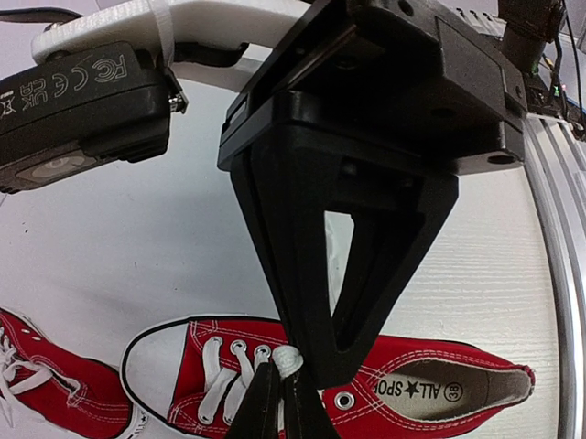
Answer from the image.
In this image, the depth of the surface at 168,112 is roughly 2.5 inches.
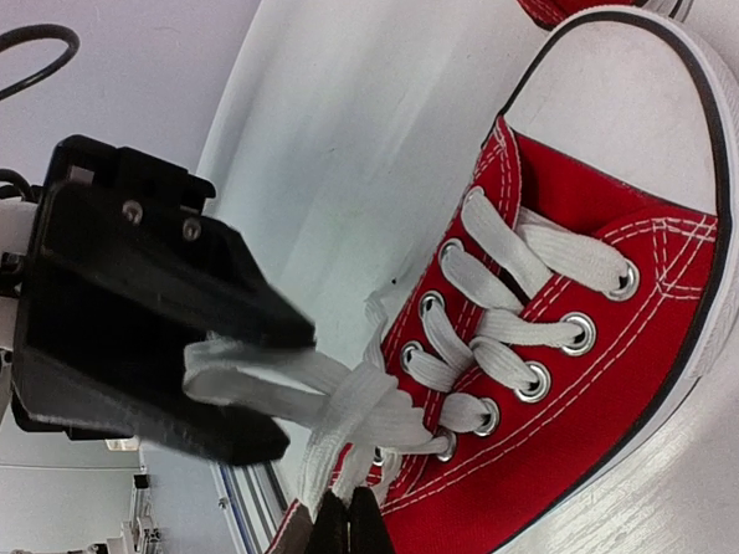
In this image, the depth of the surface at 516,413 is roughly 3.8 inches.
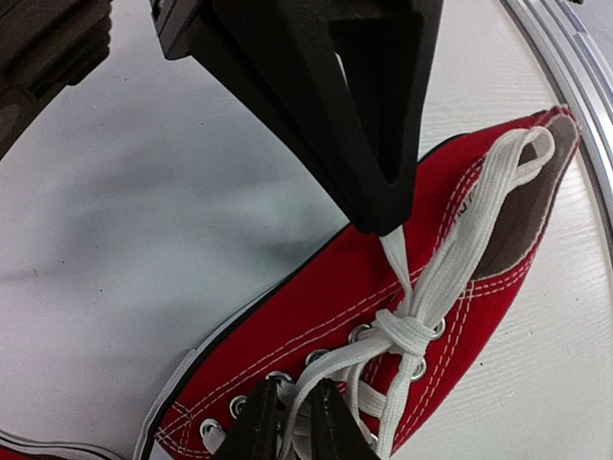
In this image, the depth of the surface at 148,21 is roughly 7.6 inches.
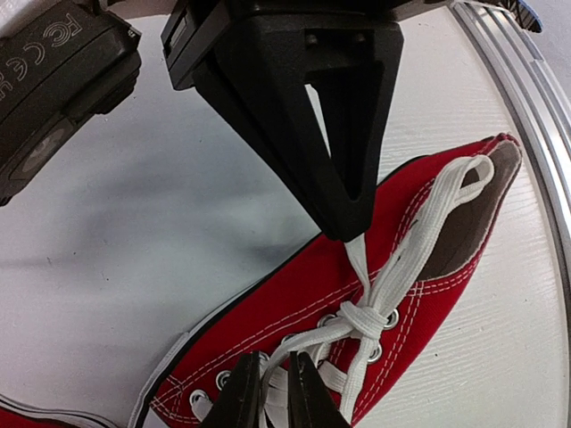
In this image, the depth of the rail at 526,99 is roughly 7.8 inches.
